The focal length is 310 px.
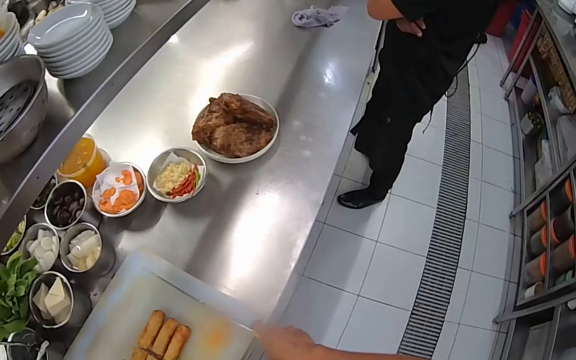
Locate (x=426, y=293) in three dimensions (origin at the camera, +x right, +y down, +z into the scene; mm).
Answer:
(756, 628, 1498)

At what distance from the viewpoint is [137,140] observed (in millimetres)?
1624

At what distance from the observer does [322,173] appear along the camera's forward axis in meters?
0.81

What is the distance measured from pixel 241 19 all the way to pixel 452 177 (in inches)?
63.25

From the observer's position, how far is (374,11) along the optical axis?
76.1 cm

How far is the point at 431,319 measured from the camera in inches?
57.04

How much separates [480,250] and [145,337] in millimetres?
1778

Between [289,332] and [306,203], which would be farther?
[306,203]

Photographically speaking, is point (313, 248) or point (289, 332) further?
point (313, 248)

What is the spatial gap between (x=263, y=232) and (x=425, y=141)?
5.474ft

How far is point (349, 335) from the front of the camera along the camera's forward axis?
4.574 ft

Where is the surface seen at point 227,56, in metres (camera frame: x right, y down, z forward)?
(-0.292, -0.610, 1.440)

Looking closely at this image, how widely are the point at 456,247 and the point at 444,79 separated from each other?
1144 millimetres

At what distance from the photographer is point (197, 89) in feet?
4.92

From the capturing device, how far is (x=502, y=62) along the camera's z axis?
2437 mm

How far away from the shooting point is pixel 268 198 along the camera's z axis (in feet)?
2.54

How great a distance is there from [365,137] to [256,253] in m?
0.77

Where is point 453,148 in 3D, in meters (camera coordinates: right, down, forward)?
(1.171, -0.178, 1.975)

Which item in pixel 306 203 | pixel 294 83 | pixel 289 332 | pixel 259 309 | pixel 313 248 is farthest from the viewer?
pixel 313 248

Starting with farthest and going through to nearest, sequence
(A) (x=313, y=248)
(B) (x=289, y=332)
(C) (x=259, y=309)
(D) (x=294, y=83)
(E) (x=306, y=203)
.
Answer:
(A) (x=313, y=248) → (D) (x=294, y=83) → (E) (x=306, y=203) → (C) (x=259, y=309) → (B) (x=289, y=332)

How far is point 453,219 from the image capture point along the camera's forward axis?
1.71 m

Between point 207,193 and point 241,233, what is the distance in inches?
5.79

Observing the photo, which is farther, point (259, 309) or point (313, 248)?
point (313, 248)
